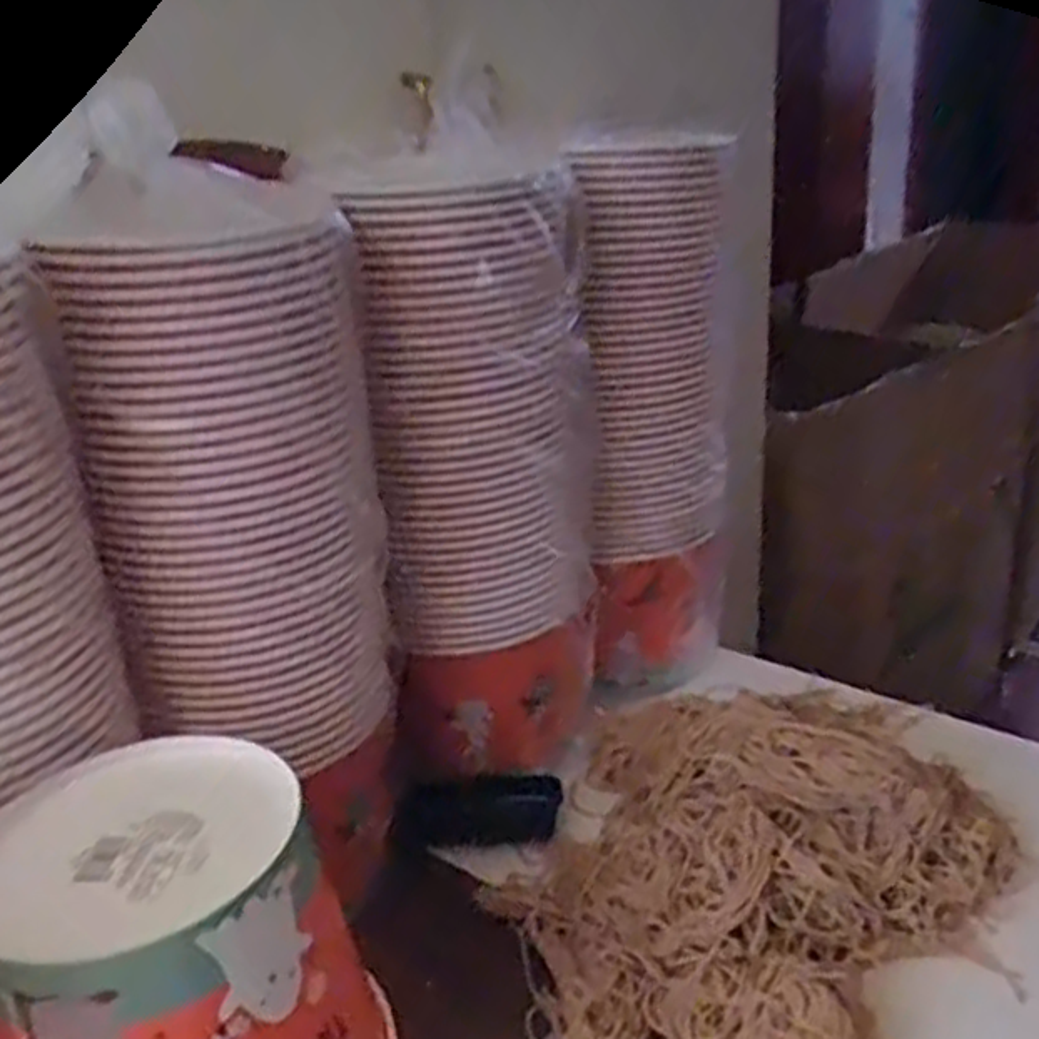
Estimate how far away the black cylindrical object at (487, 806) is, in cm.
71.3
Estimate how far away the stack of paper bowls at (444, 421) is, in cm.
67.2
